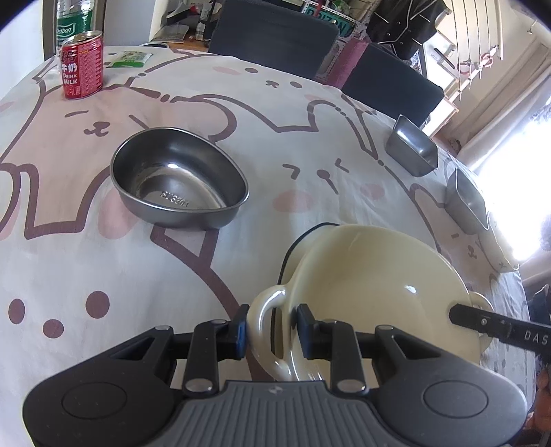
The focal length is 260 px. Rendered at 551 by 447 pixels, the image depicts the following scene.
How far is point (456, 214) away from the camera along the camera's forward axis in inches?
14.86

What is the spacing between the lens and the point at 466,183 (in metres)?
0.42

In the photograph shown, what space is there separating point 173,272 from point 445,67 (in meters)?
2.33

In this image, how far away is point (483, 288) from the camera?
34.2 centimetres

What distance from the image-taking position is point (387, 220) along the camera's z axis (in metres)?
0.30

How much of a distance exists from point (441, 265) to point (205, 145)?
0.752ft

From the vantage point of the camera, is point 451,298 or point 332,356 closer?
point 332,356

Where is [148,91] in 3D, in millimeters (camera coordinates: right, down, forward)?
(-170, -214, 268)

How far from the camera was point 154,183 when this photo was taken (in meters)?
0.20

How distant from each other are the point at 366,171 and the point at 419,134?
221 mm

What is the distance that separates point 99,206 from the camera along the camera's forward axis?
18.0 centimetres

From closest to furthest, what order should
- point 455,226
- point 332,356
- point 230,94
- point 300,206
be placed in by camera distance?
point 332,356, point 300,206, point 230,94, point 455,226

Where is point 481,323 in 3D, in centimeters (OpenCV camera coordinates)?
(17.7, 6.2, 16.1)

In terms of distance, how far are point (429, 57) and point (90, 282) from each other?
7.438 ft

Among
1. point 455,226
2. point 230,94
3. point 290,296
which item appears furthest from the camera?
point 455,226

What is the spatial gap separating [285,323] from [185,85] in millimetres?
345

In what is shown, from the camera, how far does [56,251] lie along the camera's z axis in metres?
0.15

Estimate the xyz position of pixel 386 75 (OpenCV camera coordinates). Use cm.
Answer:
(42.9, -67.1, 75.1)

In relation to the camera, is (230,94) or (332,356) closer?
(332,356)

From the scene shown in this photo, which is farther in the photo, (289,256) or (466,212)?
(466,212)

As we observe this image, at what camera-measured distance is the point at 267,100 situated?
0.34 meters

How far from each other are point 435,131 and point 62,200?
2.71m

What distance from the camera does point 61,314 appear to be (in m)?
0.14
